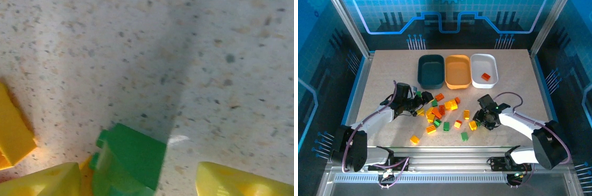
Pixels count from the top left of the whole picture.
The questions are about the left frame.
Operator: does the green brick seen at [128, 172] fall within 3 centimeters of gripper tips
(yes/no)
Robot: Yes.
